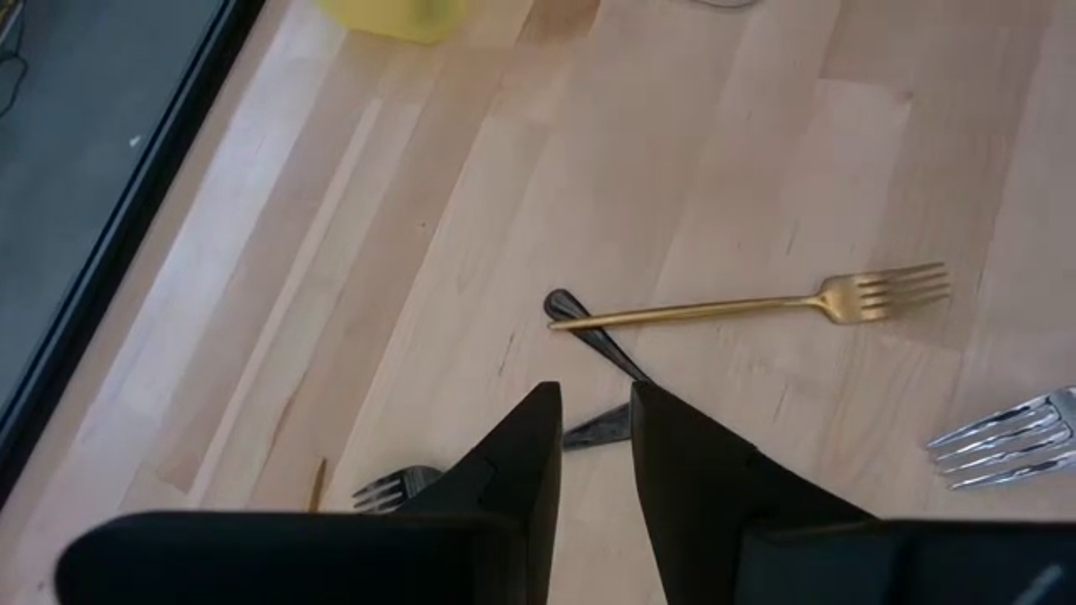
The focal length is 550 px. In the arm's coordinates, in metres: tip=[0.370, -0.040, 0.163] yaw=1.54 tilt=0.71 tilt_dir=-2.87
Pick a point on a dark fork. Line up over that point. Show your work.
Dark fork: pixel (592, 341)
Going straight down, the gripper lands at: (652, 455)
Offset right in the image ≈ -0.028 m
Offset up in the image ≈ 0.059 m
Image right, in the arm's axes = (cos(yaw), sin(yaw)) = (cos(1.54), sin(1.54)) = (0.031, 1.000)
Image up, in the arm's axes = (-sin(yaw), cos(yaw)) = (-1.000, 0.031)
Move = offset right · image right + offset up · image up = -0.028 · (0.031, 1.000) + 0.059 · (-1.000, 0.031) = (-0.060, -0.026) m
Target = tip + move = (0.370, -0.040) + (-0.060, -0.026) = (0.310, -0.066) m
Length of the move = √((-0.060)² + (-0.026)²) = 0.065 m
Lined up to begin with (within 0.02 m)? 0.065 ≥ 0.02, so no
